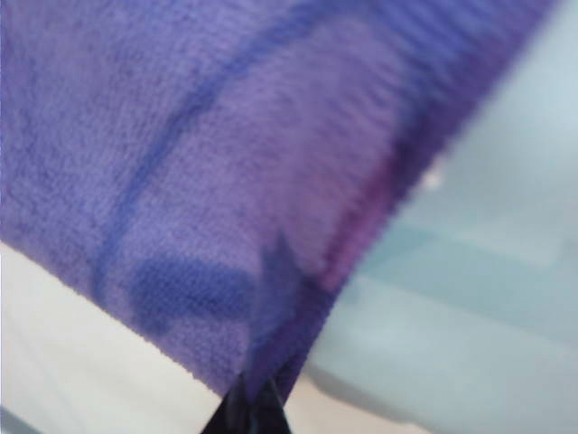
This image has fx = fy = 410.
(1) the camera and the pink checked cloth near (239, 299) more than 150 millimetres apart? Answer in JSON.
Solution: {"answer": null}
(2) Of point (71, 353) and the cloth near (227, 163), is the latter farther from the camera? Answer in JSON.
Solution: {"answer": false}
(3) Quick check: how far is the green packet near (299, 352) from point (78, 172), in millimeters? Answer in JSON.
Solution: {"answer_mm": null}
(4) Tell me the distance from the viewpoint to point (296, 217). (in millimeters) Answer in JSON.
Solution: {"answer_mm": 86}
